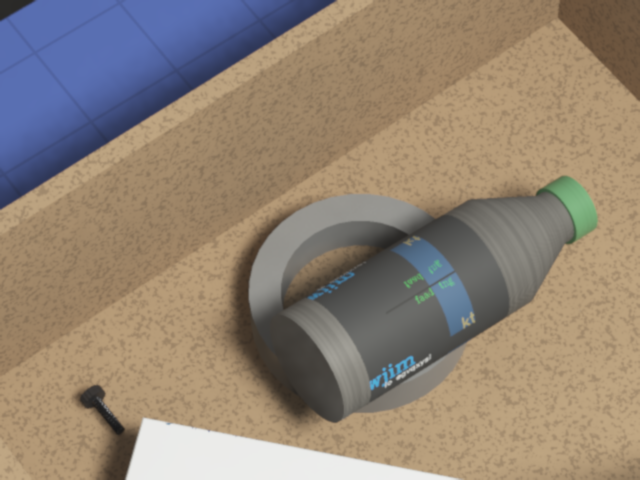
| the bottle at pixel x=425, y=296 range from camera (meters) | 1.1 |
| the bolt at pixel x=96, y=401 range from camera (meters) | 1.2 |
| point x=274, y=180 range from camera (meters) | 1.2 |
| point x=402, y=33 range from camera (meters) | 1.2 |
| point x=167, y=391 range from camera (meters) | 1.2 |
| point x=591, y=228 range from camera (meters) | 1.2 |
